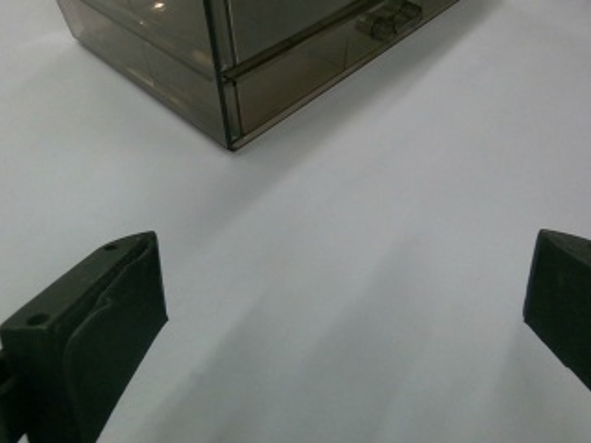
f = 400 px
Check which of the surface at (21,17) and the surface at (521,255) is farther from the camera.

surface at (21,17)

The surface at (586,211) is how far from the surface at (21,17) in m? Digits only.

0.311

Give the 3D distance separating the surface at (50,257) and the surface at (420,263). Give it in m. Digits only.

0.133

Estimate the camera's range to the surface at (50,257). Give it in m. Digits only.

0.144

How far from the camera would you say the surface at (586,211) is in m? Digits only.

0.163

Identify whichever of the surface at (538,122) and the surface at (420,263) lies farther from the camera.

surface at (538,122)

